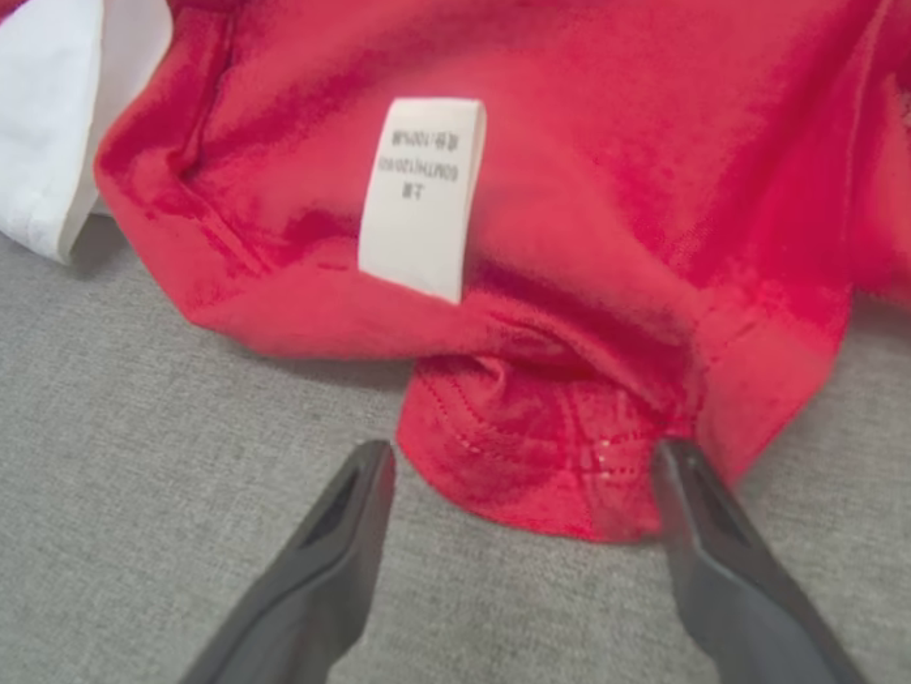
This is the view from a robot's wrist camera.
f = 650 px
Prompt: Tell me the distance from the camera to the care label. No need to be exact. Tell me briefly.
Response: Looks like 107mm.

